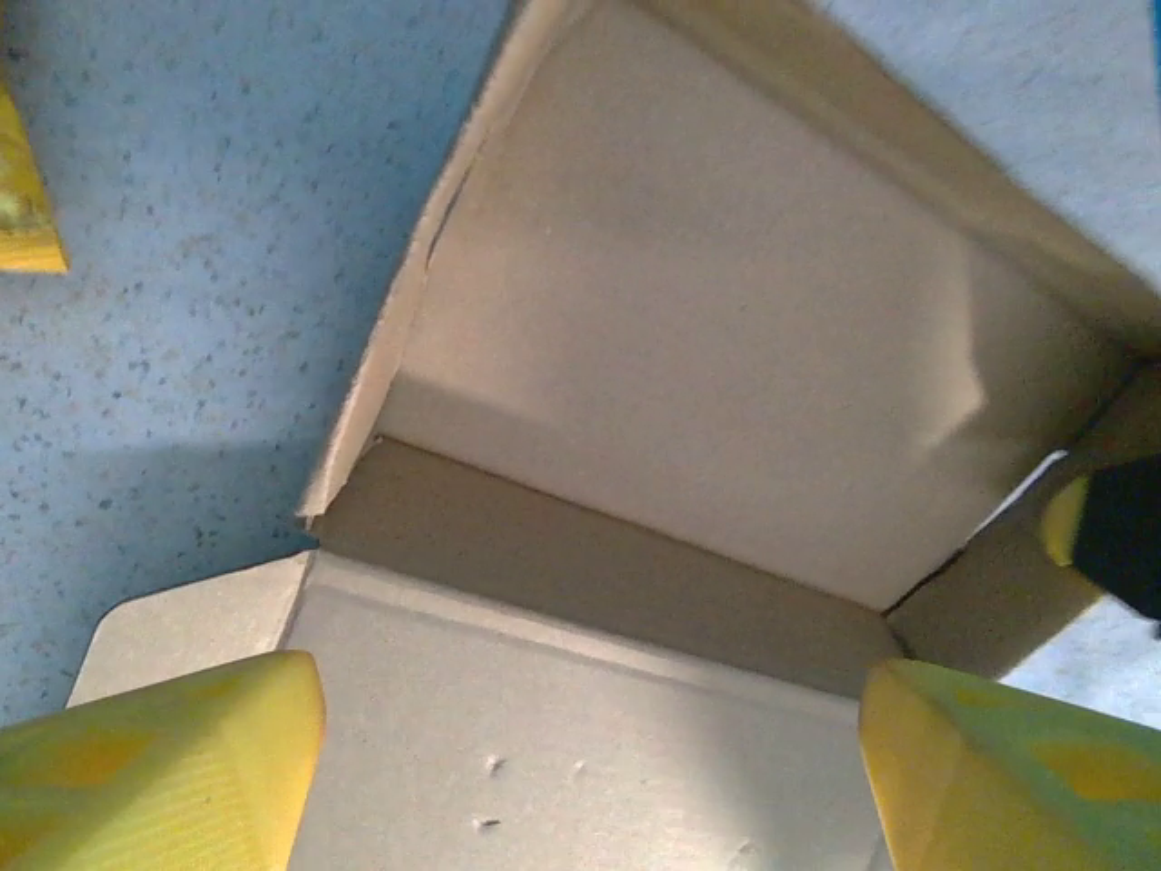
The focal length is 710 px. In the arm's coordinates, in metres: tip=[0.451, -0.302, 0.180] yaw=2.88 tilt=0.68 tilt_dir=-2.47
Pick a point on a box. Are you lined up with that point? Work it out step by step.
Box: pixel (731, 345)
Spot straight below the gripper: (404, 573)
Gap right in the picture ~ 0.109 m
Gap up in the picture ~ 0.074 m
Picture right, in the arm's axes = (cos(yaw), sin(yaw)) = (cos(2.88), sin(2.88)) = (-0.966, 0.259)
Picture up, in the arm's axes = (-sin(yaw), cos(yaw)) = (-0.259, -0.966)
Move = gap right * picture right + gap up * picture up = 0.109 * (-0.966, 0.259) + 0.074 * (-0.259, -0.966) = (-0.124, -0.043) m
New position = tip + move = (0.451, -0.302) + (-0.124, -0.043) = (0.327, -0.345) m
Distance to move = sqrt((-0.124)**2 + (-0.043)**2) = 0.131 m
Lined up (within 0.02 m)? 0.131 >= 0.02, so no
